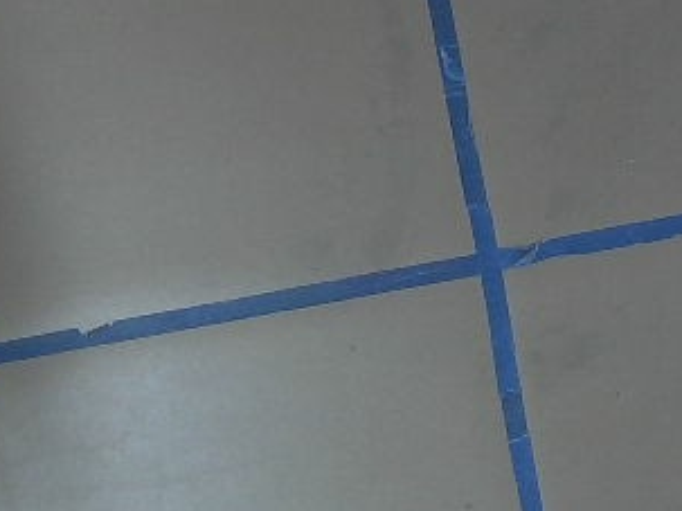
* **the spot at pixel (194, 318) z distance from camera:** 48.9cm
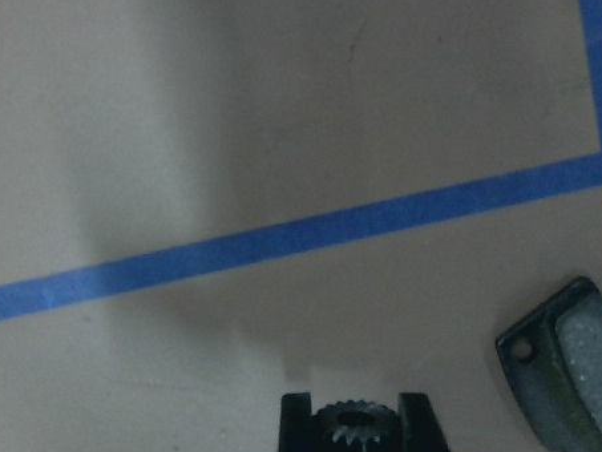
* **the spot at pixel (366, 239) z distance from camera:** 18.1cm
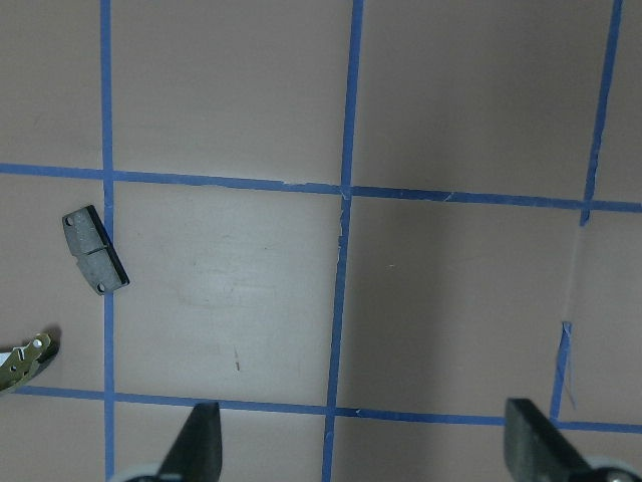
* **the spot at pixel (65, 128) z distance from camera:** 46.3cm
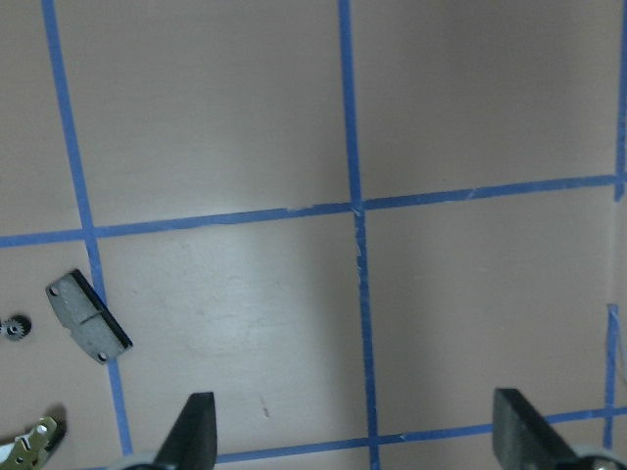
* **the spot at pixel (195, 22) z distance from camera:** 37.7cm
